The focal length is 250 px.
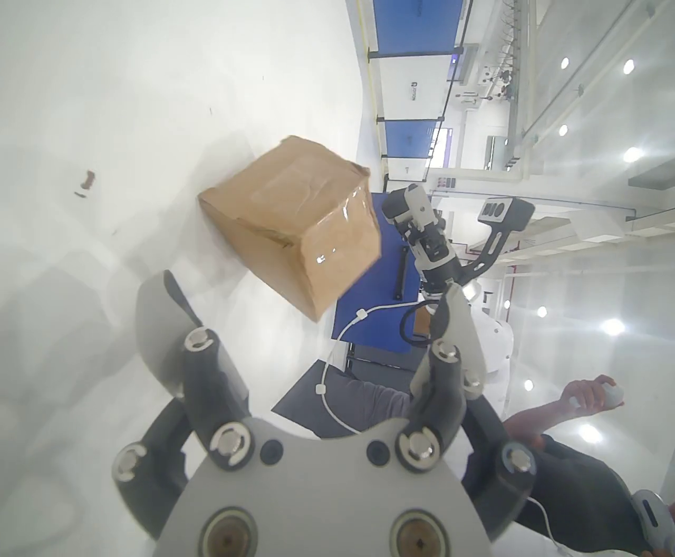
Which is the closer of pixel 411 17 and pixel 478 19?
pixel 411 17

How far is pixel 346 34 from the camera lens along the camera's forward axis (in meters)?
0.39

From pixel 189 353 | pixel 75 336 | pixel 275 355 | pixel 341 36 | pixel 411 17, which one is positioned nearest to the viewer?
pixel 189 353

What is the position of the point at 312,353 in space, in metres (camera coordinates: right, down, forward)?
(-0.028, 0.139, 0.467)

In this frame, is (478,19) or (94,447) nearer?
(94,447)

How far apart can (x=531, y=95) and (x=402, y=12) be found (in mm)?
3914

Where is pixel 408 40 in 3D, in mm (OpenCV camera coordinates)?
(995, -2931, 2946)

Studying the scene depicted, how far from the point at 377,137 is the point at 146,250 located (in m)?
5.43

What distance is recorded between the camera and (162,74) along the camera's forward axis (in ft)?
0.39

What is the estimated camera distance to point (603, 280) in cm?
455.0

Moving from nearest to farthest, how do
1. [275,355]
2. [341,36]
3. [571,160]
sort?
[275,355] → [341,36] → [571,160]

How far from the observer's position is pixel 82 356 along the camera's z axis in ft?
0.34

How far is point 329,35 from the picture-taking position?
32.4cm

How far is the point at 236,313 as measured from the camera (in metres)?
0.21

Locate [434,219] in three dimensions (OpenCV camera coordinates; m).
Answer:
(0.122, -0.067, 0.286)

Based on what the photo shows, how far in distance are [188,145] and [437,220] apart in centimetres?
25.3

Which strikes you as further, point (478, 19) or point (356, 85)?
point (478, 19)

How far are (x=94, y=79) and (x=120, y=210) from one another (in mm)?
53

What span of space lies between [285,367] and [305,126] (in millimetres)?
309

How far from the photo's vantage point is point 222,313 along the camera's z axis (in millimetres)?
197

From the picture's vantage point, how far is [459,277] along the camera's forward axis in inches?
13.25

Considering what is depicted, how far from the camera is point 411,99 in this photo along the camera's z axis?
3881 millimetres

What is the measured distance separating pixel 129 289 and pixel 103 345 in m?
0.03
